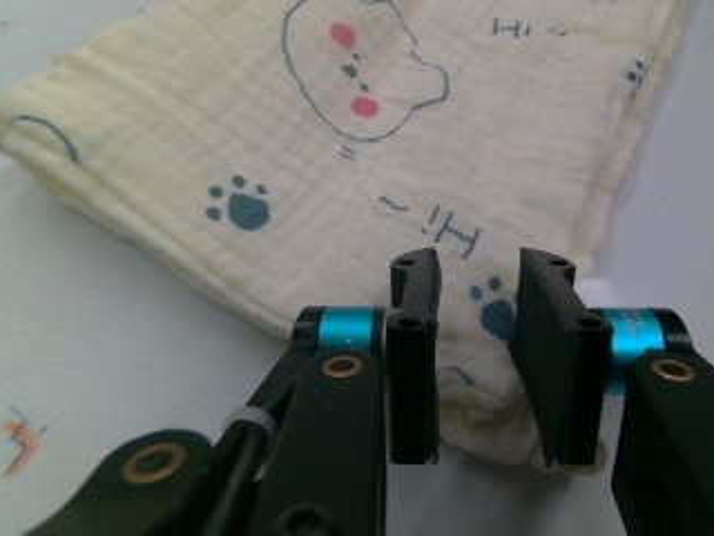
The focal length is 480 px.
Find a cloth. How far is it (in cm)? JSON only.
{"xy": [291, 139], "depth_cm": 13.2}
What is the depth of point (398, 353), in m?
0.07
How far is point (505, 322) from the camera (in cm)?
10.0
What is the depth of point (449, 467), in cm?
9.9
